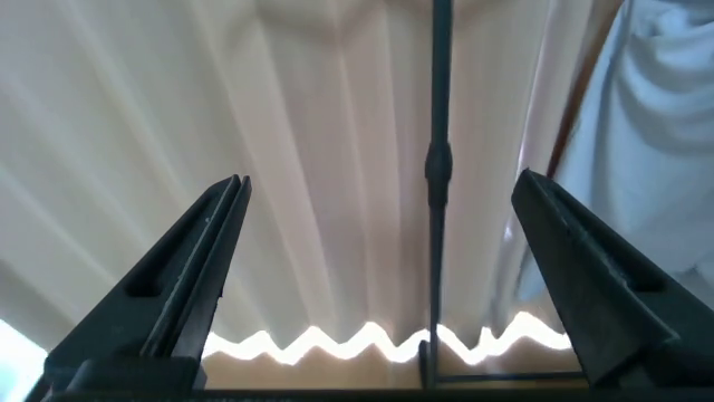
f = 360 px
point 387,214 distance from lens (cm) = 73.3
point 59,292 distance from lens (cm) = 102.1
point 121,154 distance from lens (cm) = 68.7
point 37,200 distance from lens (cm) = 76.8
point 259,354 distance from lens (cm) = 114.4
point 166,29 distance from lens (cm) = 53.3
